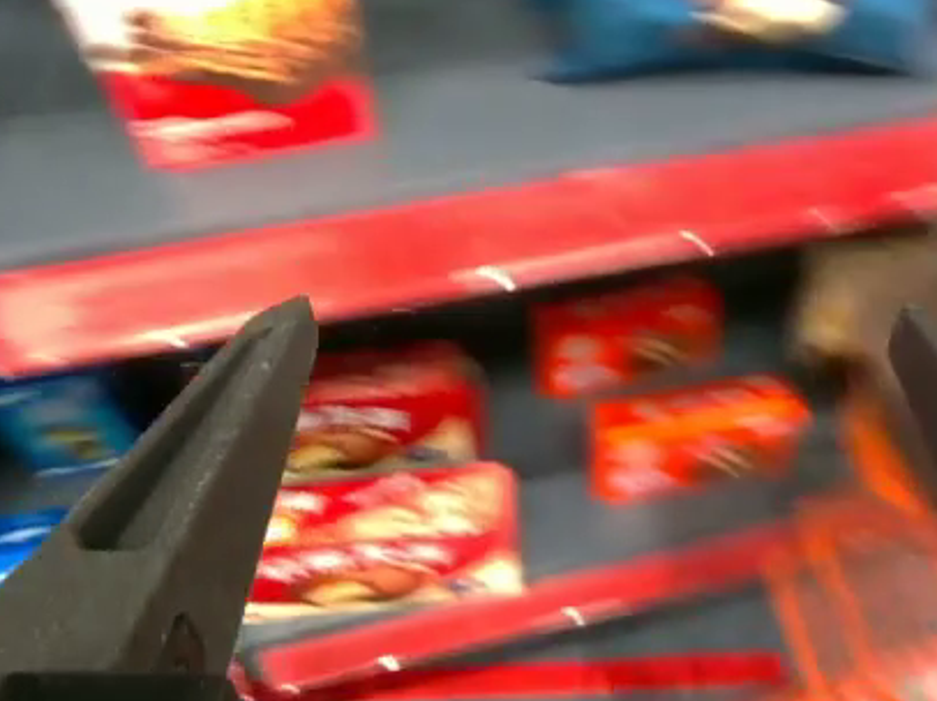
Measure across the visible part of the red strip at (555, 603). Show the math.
Physical span ≈ 43.5 cm
Edges: (258, 678), (771, 550)
Apparent span = √((771 - 258)² + (678 - 550)²) = 529 px
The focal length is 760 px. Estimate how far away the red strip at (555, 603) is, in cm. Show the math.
Depth = focal length · physical span / apparent span = 760 · 43.5 / 529 = 62.5 cm
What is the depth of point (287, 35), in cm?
31.8
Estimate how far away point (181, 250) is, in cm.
31.3
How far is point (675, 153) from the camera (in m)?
0.346
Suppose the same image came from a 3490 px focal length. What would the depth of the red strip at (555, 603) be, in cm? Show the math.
Depth = focal length · physical span / apparent span = 3490 · 43.5 / 529 = 287.0 cm
